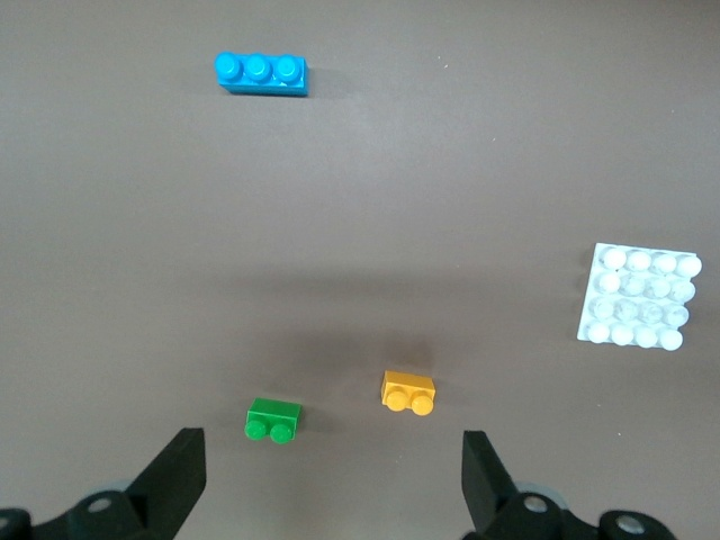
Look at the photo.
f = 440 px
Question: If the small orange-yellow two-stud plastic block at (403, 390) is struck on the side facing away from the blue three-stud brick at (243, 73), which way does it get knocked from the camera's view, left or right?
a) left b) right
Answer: a)

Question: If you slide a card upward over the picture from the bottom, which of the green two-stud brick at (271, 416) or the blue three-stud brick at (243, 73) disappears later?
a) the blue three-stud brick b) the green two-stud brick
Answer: a)

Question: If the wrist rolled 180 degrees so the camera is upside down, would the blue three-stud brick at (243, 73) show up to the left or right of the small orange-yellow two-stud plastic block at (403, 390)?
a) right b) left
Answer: a)

